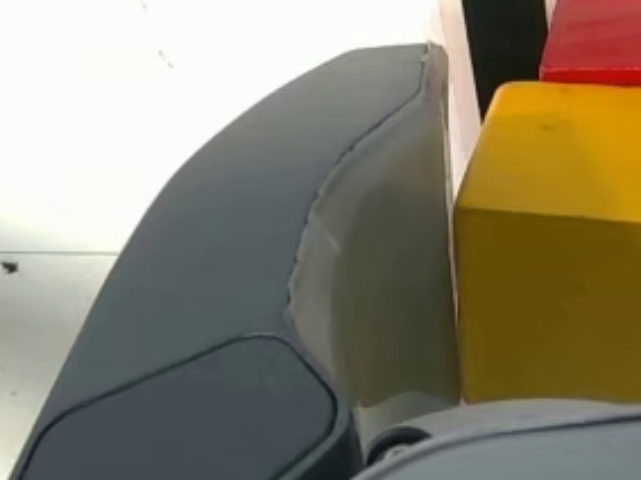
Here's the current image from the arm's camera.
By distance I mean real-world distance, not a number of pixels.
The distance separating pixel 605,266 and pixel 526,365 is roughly two centimetres.
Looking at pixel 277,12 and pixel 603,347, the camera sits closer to pixel 603,347.
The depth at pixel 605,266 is twelve centimetres.
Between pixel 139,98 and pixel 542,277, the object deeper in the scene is pixel 139,98.
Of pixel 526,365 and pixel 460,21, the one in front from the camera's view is pixel 526,365.
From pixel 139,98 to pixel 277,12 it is five centimetres.
